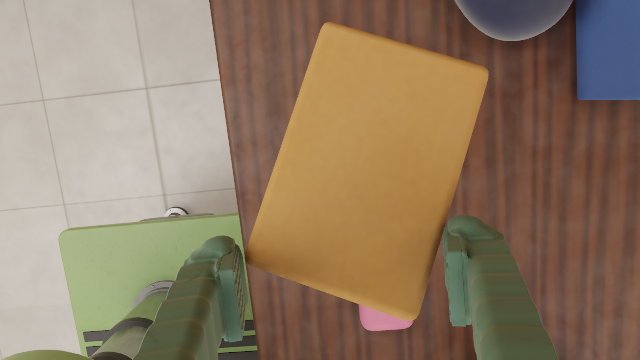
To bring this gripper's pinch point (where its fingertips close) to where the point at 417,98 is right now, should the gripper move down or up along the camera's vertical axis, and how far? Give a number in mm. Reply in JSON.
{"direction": "up", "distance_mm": 83}

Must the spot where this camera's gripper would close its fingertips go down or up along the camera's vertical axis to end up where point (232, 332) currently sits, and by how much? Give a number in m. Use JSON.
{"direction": "down", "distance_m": 0.022}

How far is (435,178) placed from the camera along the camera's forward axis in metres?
0.223

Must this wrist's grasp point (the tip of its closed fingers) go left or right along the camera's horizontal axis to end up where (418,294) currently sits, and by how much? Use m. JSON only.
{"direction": "right", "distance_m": 0.034}

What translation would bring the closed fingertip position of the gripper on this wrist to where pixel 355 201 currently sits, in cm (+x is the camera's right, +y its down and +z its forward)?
(0.6, -3.3, -0.6)

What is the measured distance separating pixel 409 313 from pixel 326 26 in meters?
0.146

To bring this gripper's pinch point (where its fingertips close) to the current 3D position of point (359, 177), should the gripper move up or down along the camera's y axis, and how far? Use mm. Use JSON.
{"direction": "up", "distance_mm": 44}

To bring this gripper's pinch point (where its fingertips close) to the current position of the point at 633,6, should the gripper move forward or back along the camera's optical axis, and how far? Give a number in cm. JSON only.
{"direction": "forward", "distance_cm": 32.9}

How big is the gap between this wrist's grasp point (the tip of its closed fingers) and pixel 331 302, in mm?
599

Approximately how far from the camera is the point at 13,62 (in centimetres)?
163.8

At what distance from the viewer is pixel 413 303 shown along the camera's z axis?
216 millimetres

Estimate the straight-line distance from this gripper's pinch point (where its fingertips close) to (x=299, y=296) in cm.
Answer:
60.0

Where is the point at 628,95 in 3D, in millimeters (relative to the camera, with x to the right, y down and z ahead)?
(386, -106, 586)

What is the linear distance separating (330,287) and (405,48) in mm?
122

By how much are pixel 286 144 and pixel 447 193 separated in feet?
0.265

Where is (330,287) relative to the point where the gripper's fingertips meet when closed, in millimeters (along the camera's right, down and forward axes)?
(-6, 7, -10)

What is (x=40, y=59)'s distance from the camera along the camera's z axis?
1630 mm

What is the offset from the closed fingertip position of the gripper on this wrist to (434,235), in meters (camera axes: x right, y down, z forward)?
(0.042, -0.017, -0.010)

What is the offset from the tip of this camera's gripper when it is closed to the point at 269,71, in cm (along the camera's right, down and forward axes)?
(-9.2, -21.6, 51.7)

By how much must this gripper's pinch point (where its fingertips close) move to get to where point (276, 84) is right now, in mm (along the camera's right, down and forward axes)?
(-81, -196, 520)
